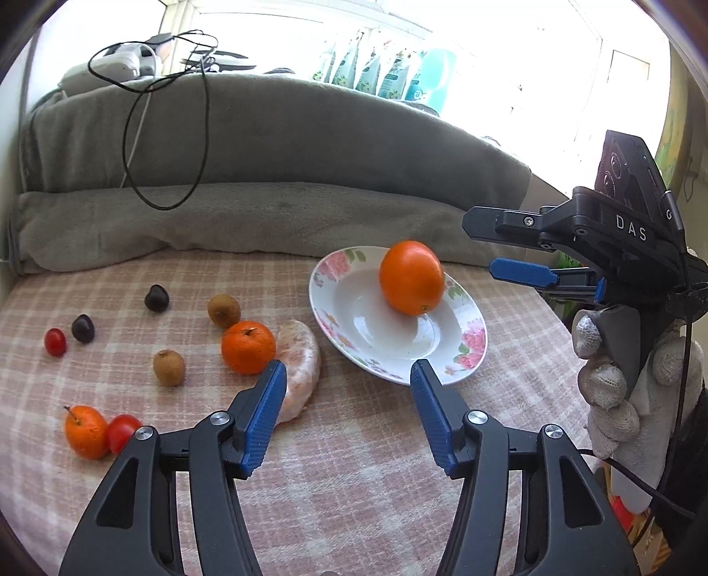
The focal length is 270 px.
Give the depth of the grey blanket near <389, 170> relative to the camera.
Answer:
roughly 12.9 in
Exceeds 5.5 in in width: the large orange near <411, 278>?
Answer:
no
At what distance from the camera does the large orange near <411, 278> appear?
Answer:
roughly 9.6 in
